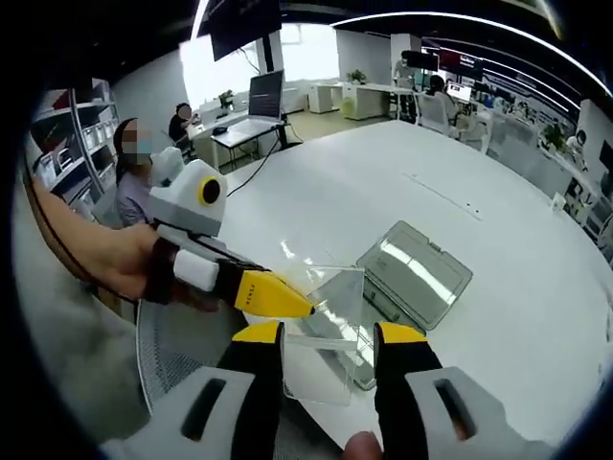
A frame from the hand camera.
Out of the white table near (335, 182) and the monitor near (265, 93), closest to the camera is the white table.
A string stretched from the point at (436, 140) to the white table near (335, 182) would measure 0.690 m.
Seen from the camera, the point at (325, 234) lies at a depth of 0.439 m.
Checking the point at (452, 169) against the point at (436, 140), the one with less depth is the point at (452, 169).
